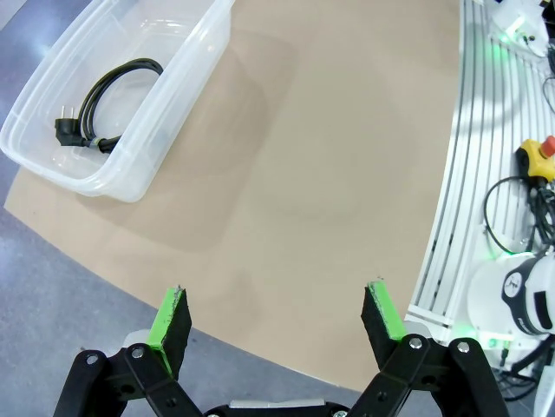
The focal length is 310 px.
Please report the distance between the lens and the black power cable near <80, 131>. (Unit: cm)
35.7 cm
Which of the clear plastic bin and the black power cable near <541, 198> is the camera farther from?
the black power cable
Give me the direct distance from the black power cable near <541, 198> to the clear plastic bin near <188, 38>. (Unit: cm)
68.8 cm
